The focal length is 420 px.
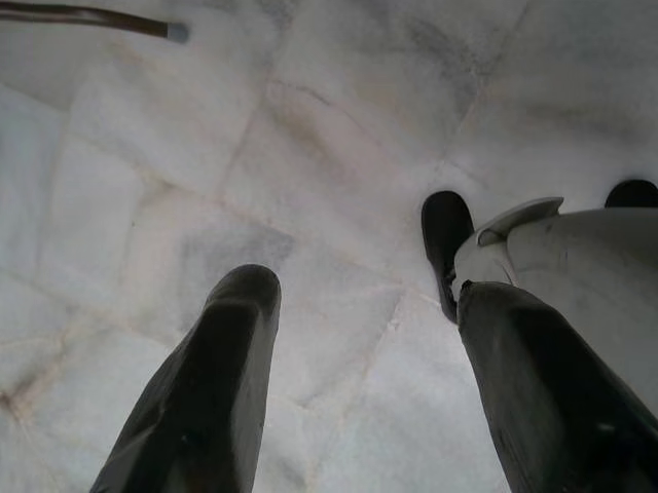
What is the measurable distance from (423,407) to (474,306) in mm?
598

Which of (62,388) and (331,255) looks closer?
(331,255)

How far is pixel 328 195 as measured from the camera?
618 mm

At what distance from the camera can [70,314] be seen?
27.34 inches

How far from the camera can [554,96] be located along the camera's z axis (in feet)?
1.839

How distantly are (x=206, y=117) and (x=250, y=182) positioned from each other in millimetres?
117

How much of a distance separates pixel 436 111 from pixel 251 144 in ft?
0.887

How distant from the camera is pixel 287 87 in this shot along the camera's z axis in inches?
23.82

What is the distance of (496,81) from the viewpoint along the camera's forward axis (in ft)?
1.864

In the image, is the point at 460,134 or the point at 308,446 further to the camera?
the point at 308,446

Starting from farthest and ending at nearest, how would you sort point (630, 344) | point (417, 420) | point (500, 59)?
1. point (417, 420)
2. point (500, 59)
3. point (630, 344)

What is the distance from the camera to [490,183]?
1.919 feet

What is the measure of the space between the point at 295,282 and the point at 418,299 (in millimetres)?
186

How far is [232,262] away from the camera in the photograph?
64.8 cm

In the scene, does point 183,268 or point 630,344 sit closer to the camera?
point 630,344

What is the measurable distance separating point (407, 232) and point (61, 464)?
0.715m

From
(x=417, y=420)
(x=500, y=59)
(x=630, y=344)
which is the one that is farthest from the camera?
(x=417, y=420)

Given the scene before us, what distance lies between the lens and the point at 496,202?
587 millimetres

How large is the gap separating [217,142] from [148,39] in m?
0.182

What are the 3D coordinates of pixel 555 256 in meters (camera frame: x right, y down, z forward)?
(0.089, 0.004, 0.167)

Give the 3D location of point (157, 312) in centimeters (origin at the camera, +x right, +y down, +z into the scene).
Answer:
(-28.1, 10.8, 67.4)

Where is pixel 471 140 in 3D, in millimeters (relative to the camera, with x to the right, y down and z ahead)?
(193, -147, 581)

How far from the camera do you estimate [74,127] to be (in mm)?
656
